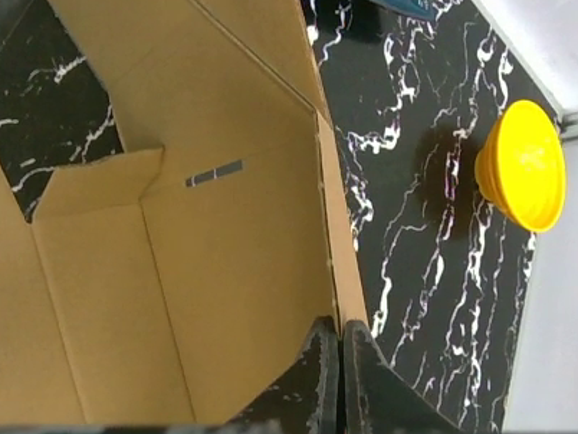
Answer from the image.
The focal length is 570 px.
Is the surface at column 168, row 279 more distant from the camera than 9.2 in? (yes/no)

yes

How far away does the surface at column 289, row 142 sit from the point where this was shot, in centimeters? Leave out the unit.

20.2

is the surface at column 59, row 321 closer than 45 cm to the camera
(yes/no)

yes

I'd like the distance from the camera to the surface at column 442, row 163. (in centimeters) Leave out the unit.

51.4

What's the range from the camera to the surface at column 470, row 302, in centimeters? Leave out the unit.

51.8

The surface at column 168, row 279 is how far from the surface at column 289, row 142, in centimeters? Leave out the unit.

15.0

